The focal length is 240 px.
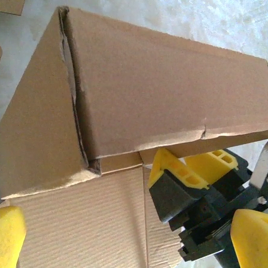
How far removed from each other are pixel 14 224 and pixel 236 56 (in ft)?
0.455

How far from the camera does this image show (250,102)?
13.0 centimetres

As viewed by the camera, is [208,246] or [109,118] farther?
[208,246]

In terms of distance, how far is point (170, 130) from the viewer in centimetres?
8.6

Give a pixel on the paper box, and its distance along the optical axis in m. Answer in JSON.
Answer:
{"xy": [166, 90], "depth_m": 0.091}

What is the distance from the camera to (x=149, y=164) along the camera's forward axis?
27.4 cm

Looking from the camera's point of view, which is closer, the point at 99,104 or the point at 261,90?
the point at 99,104

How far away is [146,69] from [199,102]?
29mm

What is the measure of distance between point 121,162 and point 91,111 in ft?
0.645

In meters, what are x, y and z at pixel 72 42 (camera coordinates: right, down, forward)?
(-0.019, -0.028, 0.071)

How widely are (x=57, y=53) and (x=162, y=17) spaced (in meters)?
0.280

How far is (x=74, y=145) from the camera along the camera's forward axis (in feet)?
0.223

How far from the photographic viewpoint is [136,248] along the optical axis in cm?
27.4

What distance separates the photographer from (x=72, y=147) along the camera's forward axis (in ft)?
0.227

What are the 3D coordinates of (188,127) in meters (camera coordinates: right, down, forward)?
(0.021, -0.003, 0.093)

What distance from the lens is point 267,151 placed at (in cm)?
15.6

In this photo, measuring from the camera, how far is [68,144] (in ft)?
0.234

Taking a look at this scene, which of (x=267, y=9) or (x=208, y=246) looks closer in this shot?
(x=208, y=246)
